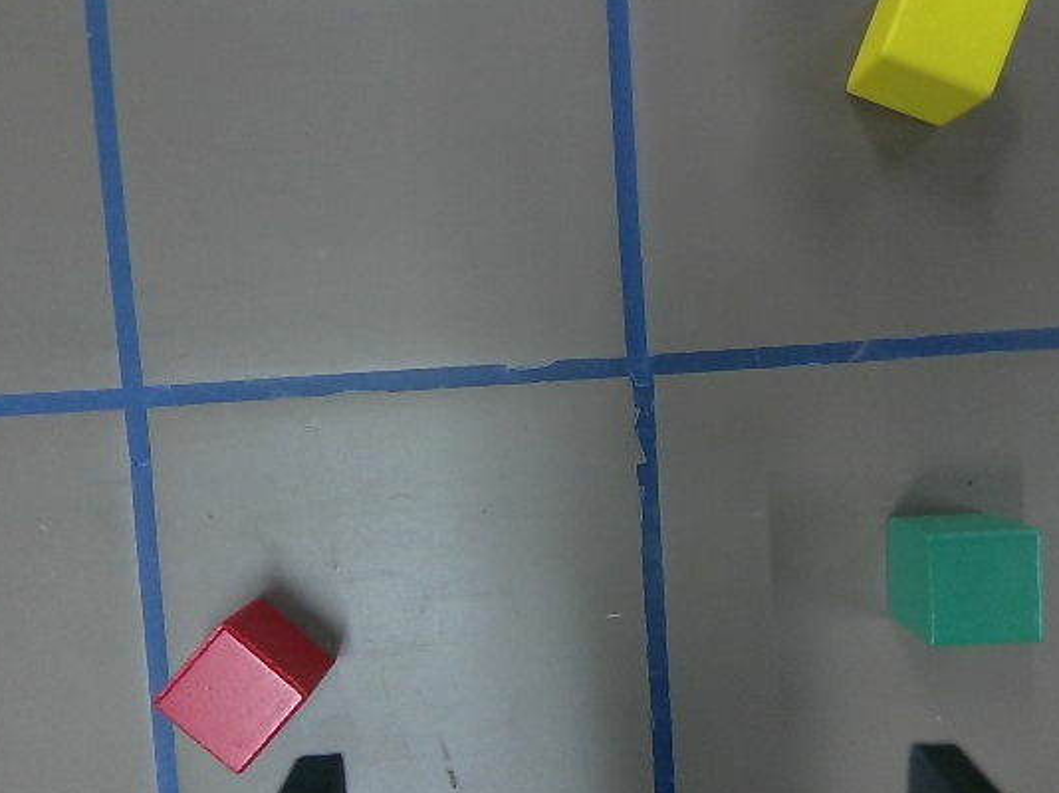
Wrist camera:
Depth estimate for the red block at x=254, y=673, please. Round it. 39 cm
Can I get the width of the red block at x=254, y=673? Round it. 6 cm
